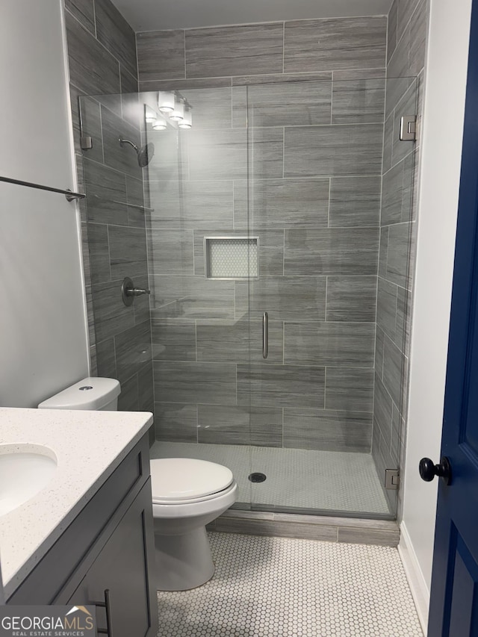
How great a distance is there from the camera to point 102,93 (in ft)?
7.40

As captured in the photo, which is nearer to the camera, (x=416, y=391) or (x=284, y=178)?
(x=416, y=391)

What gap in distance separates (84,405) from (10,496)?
621 mm

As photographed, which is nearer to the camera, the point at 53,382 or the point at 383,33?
the point at 53,382

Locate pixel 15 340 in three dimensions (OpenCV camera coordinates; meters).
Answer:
(-0.84, 0.08, 1.62)

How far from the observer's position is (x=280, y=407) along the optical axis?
99.8 inches

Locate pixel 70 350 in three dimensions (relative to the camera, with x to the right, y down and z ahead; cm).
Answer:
(-78, 15, 200)

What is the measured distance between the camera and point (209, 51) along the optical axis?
2.63 metres

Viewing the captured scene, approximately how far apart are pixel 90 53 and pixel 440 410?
88.4 inches

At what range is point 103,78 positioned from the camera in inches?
88.4

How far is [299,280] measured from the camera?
94.0 inches

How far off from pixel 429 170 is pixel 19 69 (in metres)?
1.63

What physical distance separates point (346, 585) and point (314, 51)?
9.20ft

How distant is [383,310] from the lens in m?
2.29

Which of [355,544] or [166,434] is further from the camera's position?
[166,434]

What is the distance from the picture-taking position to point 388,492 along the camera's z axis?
2.23m

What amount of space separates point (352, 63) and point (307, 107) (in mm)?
597

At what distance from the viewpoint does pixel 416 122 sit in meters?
1.90

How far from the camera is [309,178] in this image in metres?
2.29

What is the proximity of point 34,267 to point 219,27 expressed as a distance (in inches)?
74.8

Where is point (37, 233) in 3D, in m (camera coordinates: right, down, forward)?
(-0.81, -0.34, 1.74)
